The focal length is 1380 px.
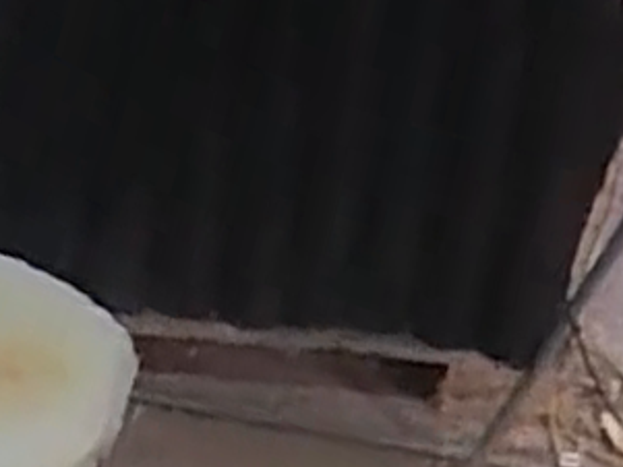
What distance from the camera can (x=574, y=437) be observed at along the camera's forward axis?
2.380 m

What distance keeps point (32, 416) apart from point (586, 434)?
1.522m

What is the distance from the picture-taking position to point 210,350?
2305mm

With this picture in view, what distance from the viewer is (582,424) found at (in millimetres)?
2386

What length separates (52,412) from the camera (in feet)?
3.372

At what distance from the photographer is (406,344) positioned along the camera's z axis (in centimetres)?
220.3

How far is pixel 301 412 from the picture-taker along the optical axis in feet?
7.673

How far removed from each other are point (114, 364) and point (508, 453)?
1.336 meters

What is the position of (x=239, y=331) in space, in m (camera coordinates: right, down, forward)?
(-0.119, 0.161, 2.261)

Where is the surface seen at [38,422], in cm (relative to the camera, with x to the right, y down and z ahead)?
(-20.2, 14.1, 101.2)

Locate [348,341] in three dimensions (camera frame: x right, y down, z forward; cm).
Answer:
(6.0, 17.7, 226.4)

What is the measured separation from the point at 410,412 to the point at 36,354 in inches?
52.91

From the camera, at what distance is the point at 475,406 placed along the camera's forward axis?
2.292 meters

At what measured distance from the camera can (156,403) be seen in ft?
7.683

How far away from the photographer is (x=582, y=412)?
93.84 inches
